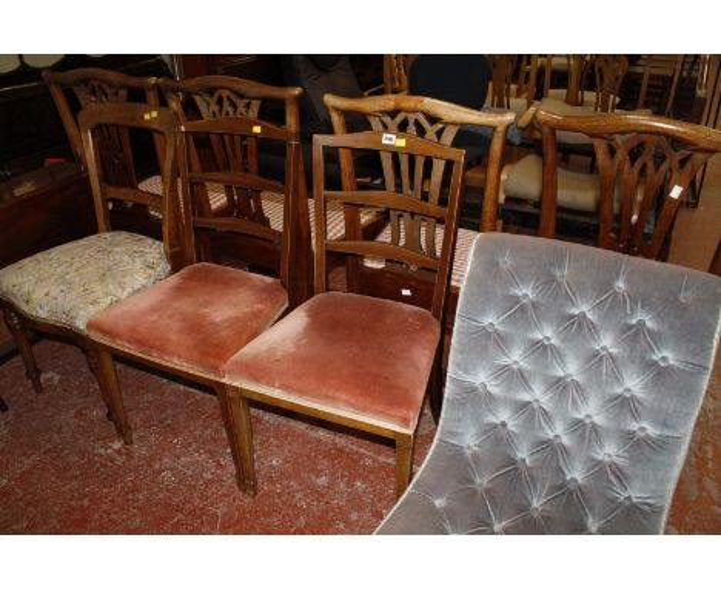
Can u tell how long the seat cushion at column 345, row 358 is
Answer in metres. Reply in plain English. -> The span of the seat cushion at column 345, row 358 along its longest direction is 0.43 m.
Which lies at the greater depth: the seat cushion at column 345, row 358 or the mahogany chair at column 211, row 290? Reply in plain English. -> Checking the seat cushion at column 345, row 358 against the mahogany chair at column 211, row 290, the farther from the camera turns out to be the mahogany chair.
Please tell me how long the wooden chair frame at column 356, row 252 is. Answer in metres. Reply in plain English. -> The overall length of the wooden chair frame at column 356, row 252 works out to 0.88 m.
